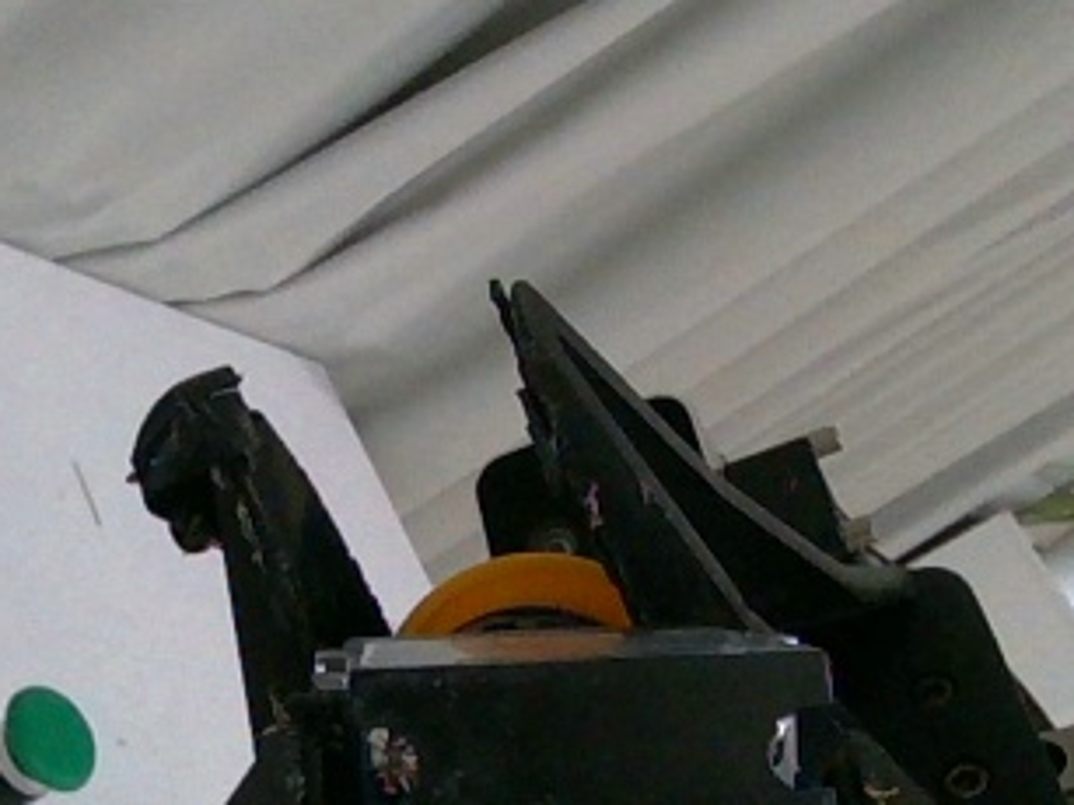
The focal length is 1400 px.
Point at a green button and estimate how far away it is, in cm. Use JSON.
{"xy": [47, 729], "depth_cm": 46.2}
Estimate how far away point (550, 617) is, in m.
0.14
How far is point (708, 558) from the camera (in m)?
0.15
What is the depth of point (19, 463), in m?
0.66
